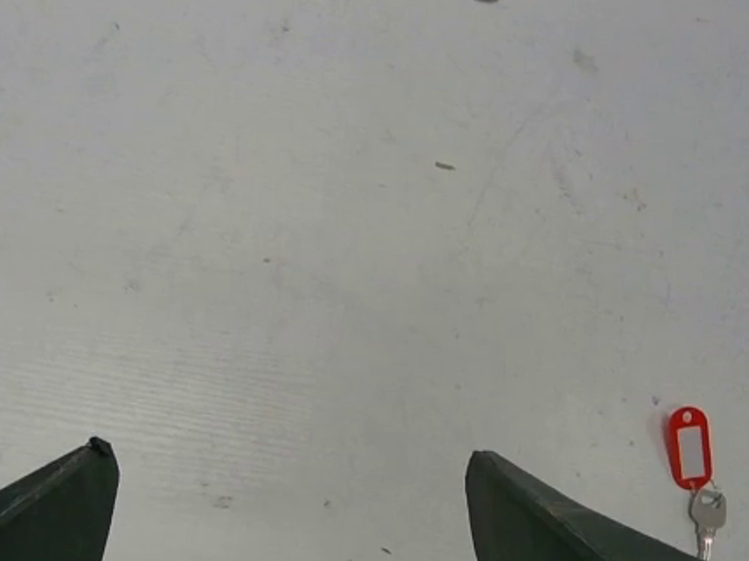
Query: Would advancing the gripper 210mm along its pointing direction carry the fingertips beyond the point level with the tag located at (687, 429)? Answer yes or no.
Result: yes
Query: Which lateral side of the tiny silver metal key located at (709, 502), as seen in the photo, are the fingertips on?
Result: left
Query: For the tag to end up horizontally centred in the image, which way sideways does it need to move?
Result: left
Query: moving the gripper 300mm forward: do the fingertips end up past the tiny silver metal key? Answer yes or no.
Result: yes
